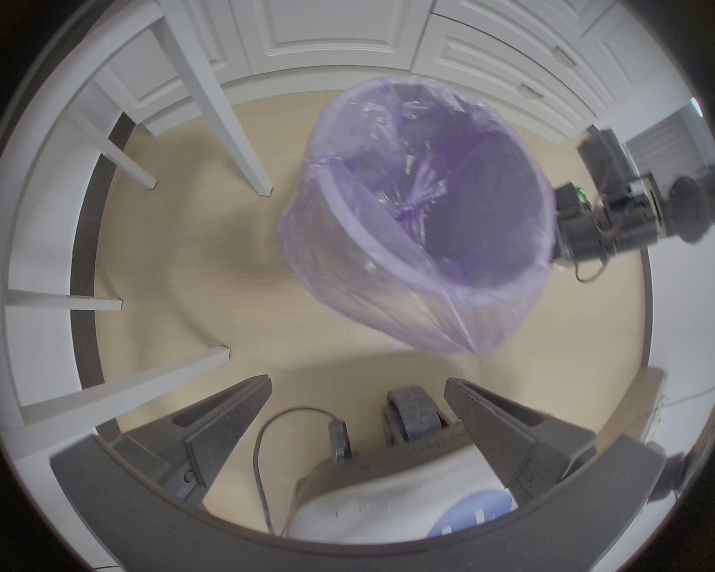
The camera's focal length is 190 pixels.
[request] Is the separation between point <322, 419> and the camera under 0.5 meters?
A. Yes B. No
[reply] A
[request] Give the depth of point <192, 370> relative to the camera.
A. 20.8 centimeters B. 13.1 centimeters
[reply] A
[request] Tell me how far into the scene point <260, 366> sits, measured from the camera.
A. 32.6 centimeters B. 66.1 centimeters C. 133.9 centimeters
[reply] A
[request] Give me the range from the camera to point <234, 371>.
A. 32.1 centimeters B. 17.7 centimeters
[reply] A
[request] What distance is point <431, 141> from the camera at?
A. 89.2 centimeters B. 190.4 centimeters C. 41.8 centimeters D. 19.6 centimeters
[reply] D
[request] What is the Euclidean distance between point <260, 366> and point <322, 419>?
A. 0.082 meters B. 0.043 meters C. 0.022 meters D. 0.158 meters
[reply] D
